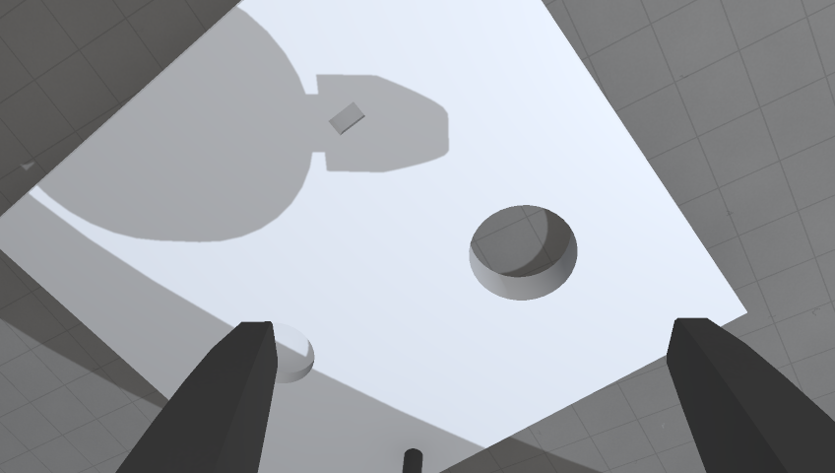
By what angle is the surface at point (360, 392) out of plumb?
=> 90 deg.
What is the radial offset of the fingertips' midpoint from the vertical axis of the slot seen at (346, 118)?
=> 3.8 cm.
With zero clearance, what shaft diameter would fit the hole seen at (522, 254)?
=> 3.4 cm.
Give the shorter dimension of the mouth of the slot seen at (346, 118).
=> 0.5 cm.
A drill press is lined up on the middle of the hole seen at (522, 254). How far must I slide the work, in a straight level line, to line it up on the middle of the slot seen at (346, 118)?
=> 6.8 cm.
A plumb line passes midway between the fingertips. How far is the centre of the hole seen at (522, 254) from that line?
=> 3.4 cm.
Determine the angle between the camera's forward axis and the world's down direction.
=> 27 deg.
